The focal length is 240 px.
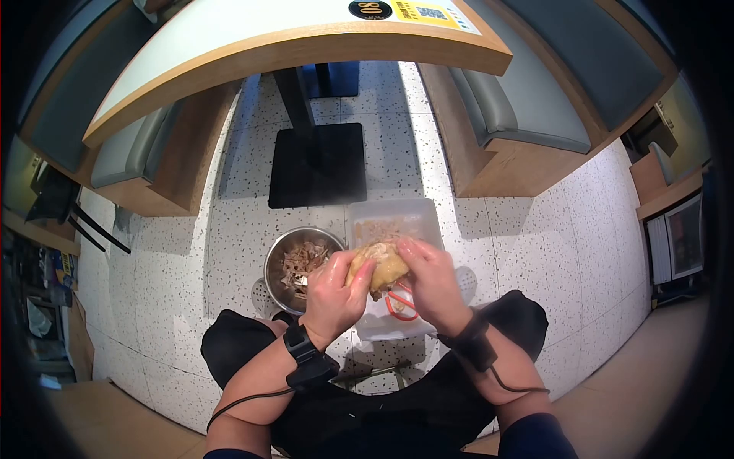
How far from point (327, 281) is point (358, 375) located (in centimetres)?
64.8

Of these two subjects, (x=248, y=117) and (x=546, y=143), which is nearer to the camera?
(x=546, y=143)

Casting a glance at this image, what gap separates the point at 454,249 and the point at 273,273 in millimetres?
675

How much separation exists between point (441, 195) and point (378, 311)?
1.827 ft

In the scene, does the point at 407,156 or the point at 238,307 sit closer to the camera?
the point at 238,307

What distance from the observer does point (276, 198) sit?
881 mm

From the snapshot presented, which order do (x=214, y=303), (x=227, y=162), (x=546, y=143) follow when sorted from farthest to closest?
(x=227, y=162)
(x=214, y=303)
(x=546, y=143)

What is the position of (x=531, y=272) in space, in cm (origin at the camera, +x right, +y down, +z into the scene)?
(73.3, 20.4, 79.8)

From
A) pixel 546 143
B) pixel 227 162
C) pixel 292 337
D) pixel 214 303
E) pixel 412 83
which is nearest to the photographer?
pixel 292 337

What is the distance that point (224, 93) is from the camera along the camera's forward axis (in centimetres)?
93.2

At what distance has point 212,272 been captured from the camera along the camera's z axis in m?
0.812

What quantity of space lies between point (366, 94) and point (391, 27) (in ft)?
3.190

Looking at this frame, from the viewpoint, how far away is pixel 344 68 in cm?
108.5

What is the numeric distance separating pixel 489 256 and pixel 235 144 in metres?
1.226

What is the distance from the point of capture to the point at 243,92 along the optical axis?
1058 millimetres

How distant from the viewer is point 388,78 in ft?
3.477

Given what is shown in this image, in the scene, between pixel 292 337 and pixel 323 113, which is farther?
pixel 323 113

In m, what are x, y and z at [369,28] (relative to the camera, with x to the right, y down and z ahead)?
(0.009, -0.187, 0.166)

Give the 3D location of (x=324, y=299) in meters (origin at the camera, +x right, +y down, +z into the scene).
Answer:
(-0.041, 0.086, 0.262)

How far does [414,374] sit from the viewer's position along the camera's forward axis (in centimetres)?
71.8

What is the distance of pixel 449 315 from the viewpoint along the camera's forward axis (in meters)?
0.272

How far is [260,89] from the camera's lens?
106.2 cm

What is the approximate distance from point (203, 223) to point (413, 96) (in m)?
1.161
